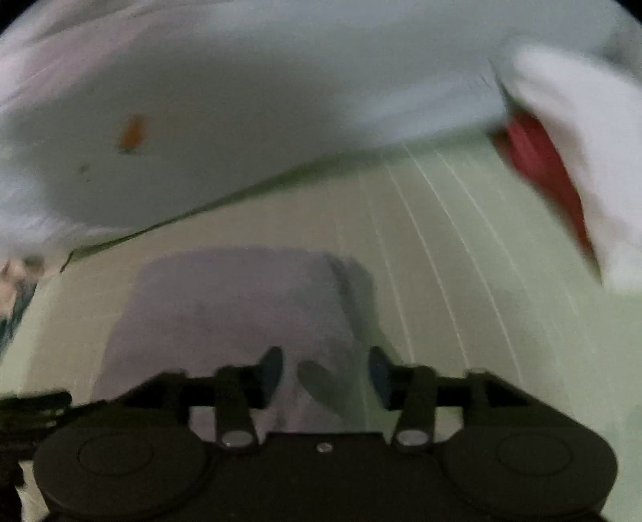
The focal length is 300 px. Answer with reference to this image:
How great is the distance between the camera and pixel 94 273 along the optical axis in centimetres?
42.1

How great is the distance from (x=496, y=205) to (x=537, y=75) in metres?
0.204

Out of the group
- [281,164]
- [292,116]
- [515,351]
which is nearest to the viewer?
[515,351]

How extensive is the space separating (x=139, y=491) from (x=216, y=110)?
366mm

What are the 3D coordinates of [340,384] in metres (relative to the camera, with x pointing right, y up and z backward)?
(0.009, -0.076, -0.211)

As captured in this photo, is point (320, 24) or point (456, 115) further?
point (456, 115)

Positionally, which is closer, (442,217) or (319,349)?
(319,349)

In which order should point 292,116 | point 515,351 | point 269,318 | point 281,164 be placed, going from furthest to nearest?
point 281,164 > point 292,116 > point 269,318 > point 515,351

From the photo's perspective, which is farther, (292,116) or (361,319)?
(292,116)

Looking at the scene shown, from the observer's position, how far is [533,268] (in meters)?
0.236

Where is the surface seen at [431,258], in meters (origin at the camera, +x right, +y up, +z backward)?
(0.099, 0.021, -0.273)

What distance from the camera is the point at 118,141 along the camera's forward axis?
293 millimetres

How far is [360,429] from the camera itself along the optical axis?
186 mm

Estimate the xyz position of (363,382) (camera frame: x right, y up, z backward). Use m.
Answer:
(0.026, -0.074, -0.208)

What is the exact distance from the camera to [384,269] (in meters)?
0.277

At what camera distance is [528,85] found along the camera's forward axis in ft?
0.876

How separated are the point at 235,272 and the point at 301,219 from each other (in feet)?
0.338

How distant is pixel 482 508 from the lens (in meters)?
0.034

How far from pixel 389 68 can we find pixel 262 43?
0.493 ft

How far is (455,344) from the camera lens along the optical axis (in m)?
0.214

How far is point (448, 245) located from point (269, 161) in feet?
0.844

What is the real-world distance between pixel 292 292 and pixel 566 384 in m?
0.252

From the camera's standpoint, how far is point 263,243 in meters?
0.344
